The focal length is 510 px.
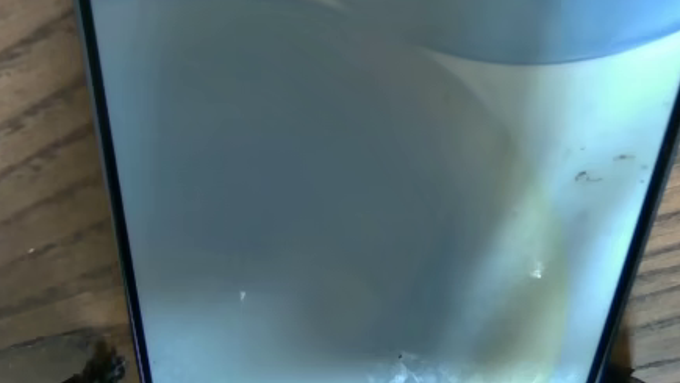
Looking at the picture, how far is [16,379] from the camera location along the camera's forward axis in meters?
0.096

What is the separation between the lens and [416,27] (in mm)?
65

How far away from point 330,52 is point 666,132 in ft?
0.155

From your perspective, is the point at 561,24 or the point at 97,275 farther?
the point at 97,275

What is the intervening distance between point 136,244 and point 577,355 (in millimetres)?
73

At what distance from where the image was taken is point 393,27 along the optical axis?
0.213ft

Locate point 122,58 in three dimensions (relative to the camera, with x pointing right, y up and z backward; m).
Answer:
(-0.028, 0.017, -0.068)

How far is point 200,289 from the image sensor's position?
3.15 inches

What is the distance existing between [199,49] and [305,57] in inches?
0.54

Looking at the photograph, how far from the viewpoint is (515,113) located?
68 millimetres

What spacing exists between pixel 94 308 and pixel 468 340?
0.064 m

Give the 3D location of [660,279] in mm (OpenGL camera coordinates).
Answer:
(53, -14, -81)

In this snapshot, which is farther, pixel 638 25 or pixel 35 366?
pixel 35 366

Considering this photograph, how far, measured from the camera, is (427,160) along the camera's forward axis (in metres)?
0.071

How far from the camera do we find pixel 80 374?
0.087 meters

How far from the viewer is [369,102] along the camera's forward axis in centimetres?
6.8

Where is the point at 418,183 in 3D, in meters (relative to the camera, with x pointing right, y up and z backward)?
(0.011, 0.001, -0.072)

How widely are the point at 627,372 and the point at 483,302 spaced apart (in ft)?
0.112

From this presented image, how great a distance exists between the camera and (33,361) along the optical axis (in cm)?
9.4

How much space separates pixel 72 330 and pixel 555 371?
8.5 cm
